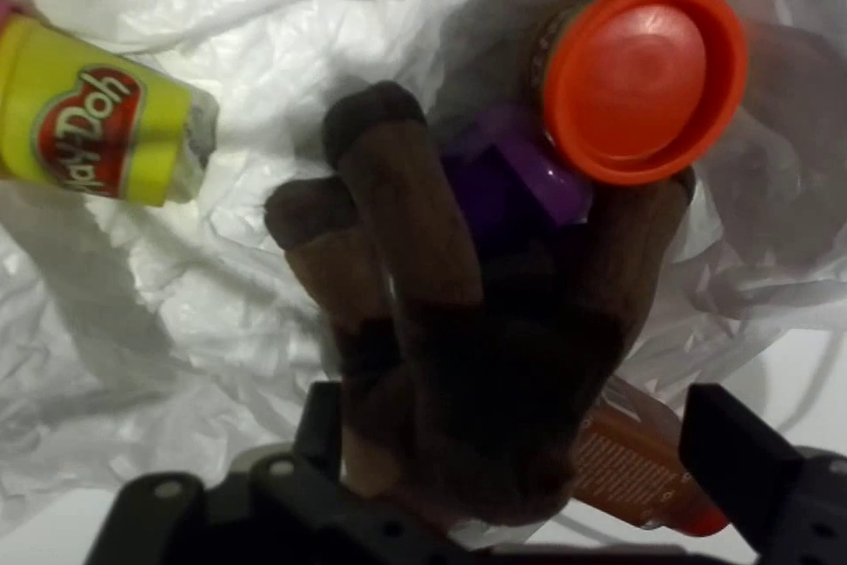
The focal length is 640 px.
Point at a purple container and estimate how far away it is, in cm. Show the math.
Location: (524, 197)
Edge pixels: (489, 108), (541, 233)
Size in pixels = √((541 − 489)² + (233 − 108)²) = 135 px
Physical size ≈ 4.1 cm
Depth = focal length × physical size / size in pixels = 640 × 4.1 / 135 = 19.4 cm
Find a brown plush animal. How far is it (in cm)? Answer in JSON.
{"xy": [485, 346], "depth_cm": 17.0}
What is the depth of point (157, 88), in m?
0.179
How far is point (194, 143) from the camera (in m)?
0.193
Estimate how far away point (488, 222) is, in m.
0.191
